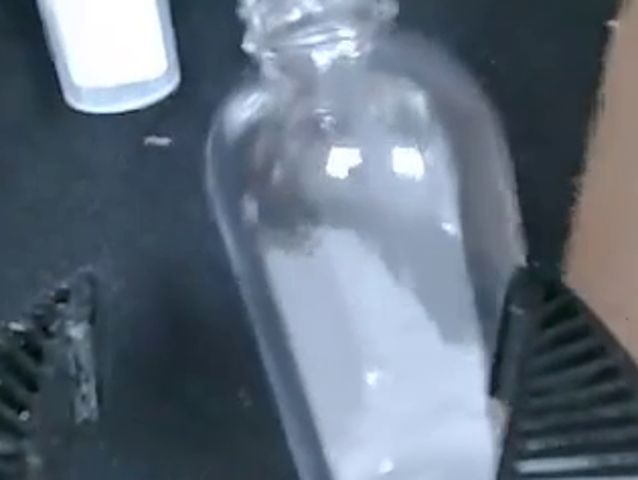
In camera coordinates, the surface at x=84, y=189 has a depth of 14.8 cm.
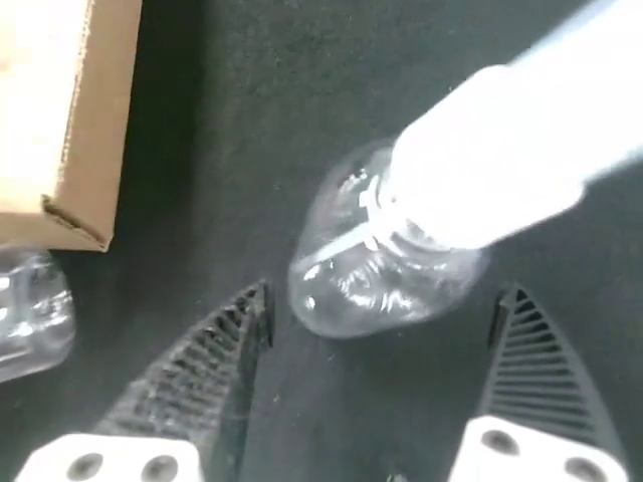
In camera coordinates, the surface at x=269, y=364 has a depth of 17.0 cm.
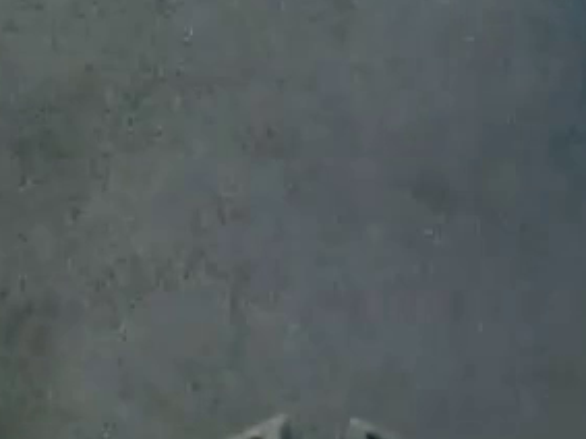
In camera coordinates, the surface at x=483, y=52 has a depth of 27.5 cm.
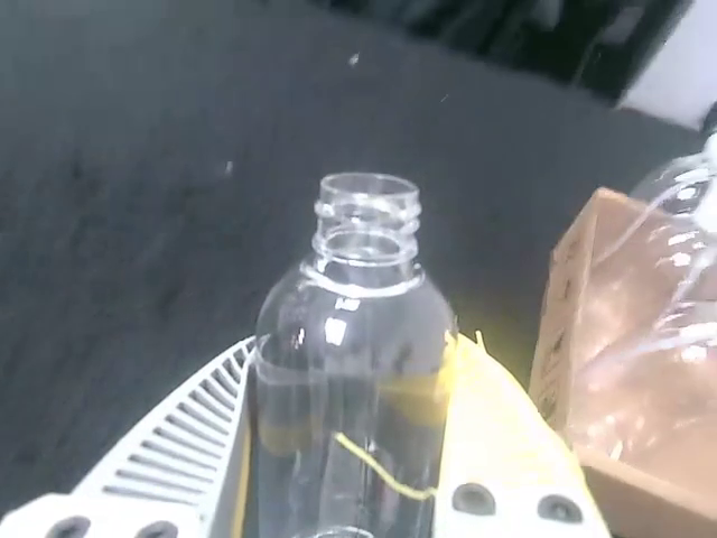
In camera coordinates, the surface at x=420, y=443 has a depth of 10.0 cm.
